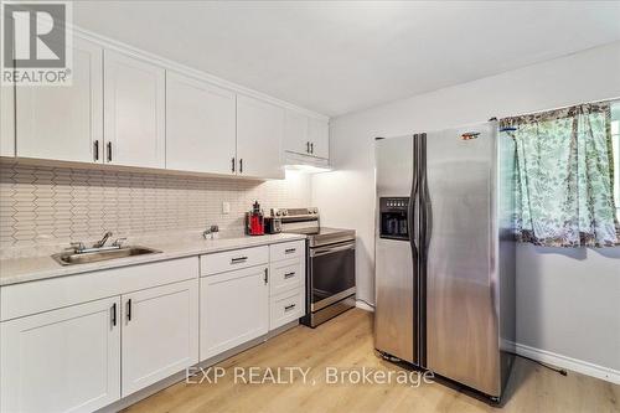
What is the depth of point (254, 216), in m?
3.035
